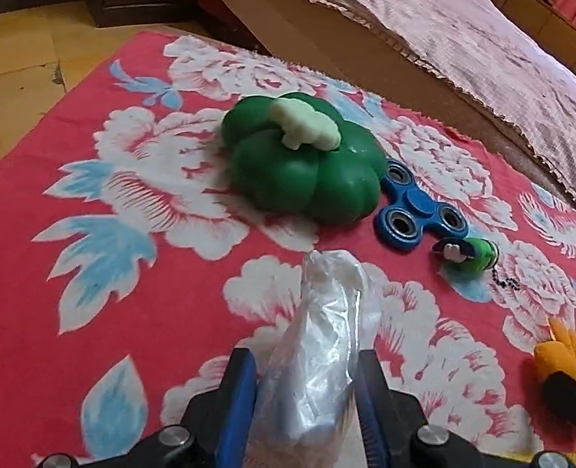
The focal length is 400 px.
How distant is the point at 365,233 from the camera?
215 millimetres

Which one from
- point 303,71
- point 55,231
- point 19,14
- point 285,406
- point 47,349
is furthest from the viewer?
point 19,14

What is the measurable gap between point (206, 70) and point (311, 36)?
0.88 m

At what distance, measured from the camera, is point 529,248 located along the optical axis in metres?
0.27

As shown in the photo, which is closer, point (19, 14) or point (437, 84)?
point (437, 84)

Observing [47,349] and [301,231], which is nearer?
[47,349]

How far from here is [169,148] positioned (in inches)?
8.17

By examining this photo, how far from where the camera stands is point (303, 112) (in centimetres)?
19.1

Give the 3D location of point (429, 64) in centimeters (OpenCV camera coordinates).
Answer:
(31.1, -38.5, 80.8)

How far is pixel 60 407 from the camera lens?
11.3 centimetres

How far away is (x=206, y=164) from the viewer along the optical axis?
20.9cm

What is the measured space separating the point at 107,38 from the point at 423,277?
149.4cm

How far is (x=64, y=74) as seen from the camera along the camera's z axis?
1065 millimetres

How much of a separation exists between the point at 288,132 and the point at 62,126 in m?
0.13

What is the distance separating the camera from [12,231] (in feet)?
0.48

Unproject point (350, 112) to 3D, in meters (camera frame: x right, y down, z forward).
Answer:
(0.047, -0.094, 0.298)

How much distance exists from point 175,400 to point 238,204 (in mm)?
101

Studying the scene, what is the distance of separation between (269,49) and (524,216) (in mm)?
1087

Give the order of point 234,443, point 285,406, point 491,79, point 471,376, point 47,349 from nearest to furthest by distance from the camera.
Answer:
point 234,443, point 285,406, point 47,349, point 471,376, point 491,79

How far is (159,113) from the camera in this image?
0.23 m

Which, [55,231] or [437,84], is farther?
[437,84]

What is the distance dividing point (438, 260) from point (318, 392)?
0.14 meters

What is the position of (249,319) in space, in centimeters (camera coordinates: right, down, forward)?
(-1.6, 3.5, 16.1)
